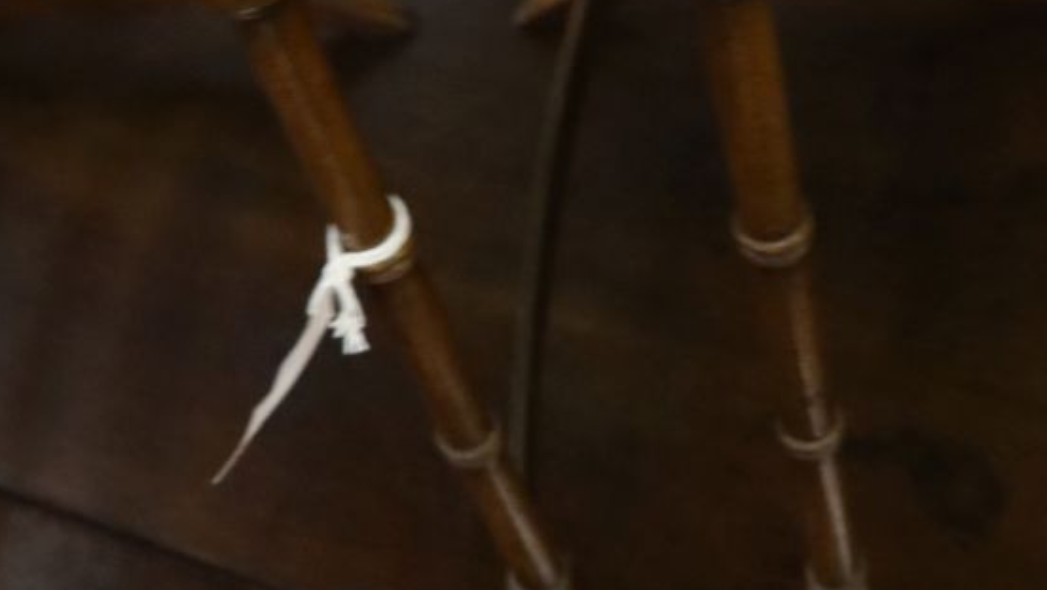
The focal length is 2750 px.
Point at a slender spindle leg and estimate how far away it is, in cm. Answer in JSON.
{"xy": [771, 224], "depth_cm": 85.6}
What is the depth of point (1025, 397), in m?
1.13
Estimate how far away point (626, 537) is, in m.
1.12
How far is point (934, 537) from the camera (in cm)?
109.4
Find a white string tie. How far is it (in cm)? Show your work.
Location: (327, 319)
Edge pixels: (217, 486), (401, 205)
Size in pixels = √((401 − 217)² + (486 − 205)²) = 336 px
Actual size ≈ 10.3 cm
Depth = focal length × actual size ÷ size in pixels = 2750 × 10.3 ÷ 336 = 84.3 cm
